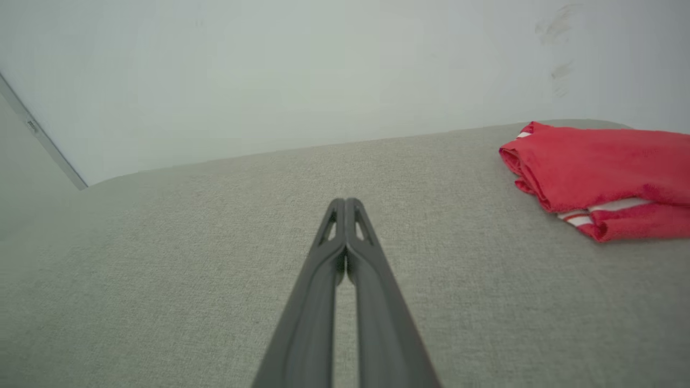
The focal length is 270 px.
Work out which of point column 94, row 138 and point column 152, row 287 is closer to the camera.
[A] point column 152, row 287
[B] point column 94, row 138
[A] point column 152, row 287
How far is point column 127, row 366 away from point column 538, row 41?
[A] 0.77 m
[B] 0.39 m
[A] 0.77 m
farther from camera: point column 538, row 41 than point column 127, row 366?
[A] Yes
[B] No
[A] Yes
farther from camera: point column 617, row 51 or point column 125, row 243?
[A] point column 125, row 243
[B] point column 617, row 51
[B] point column 617, row 51
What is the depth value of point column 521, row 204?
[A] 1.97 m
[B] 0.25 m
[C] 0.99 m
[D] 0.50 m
[B] 0.25 m
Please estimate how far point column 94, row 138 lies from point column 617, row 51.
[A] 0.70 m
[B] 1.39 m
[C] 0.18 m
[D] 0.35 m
[B] 1.39 m
